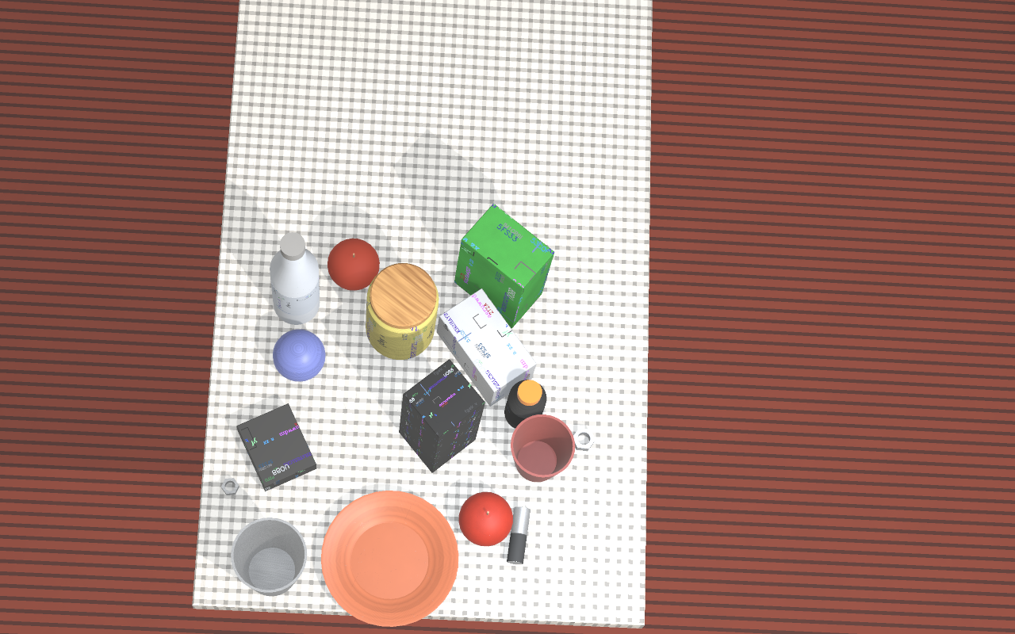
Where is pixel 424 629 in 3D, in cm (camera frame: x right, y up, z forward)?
(-13.0, -49.2, 323.4)

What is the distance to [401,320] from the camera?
2.51m

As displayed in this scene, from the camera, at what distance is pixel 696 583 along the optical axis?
3289 millimetres

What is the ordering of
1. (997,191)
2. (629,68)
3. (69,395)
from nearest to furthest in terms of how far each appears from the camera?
(629,68), (69,395), (997,191)

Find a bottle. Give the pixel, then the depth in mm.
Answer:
(295, 281), 2500 mm

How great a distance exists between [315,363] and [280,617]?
772mm

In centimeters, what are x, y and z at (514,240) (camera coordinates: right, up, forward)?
(0.8, 9.4, 252.3)

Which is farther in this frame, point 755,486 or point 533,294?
point 755,486

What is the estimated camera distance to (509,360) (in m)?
2.58

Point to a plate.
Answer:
[389,558]

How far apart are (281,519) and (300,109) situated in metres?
0.59

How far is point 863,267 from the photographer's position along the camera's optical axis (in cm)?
347.1

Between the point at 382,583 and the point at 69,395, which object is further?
the point at 69,395

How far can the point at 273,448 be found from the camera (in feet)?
8.43

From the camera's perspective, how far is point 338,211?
2698 mm

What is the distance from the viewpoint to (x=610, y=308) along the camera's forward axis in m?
2.69

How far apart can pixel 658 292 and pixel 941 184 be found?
0.54 meters

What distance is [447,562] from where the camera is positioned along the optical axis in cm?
255.6

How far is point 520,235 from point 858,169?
1.17m
